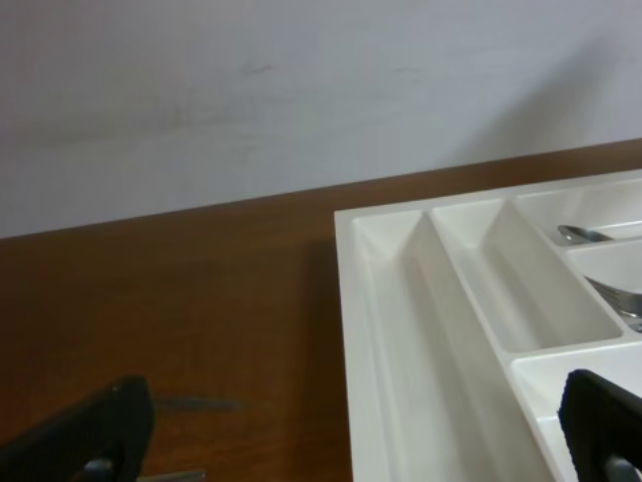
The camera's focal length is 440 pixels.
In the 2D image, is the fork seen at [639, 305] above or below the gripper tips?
above
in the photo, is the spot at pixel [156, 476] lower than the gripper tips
yes
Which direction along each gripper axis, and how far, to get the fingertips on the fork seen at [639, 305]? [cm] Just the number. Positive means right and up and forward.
+22, -12, +21
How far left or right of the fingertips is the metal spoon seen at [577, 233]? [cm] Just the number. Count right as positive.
+22
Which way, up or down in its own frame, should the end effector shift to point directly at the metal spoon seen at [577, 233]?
down
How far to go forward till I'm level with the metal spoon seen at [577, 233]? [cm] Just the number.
33
